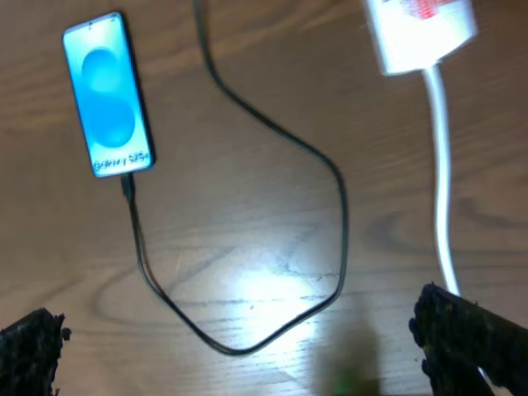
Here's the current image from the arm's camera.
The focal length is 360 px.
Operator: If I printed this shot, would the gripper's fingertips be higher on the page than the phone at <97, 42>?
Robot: No.
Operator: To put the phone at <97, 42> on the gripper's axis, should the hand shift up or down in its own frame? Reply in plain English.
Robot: To aim directly at the phone at <97, 42>, the end effector must shift, in its own frame, up.
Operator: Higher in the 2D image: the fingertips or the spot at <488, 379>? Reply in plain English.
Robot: The fingertips are higher in the 2D image.
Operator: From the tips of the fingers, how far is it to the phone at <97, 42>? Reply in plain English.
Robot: The distance separating the phone at <97, 42> from the fingertips is 342mm.
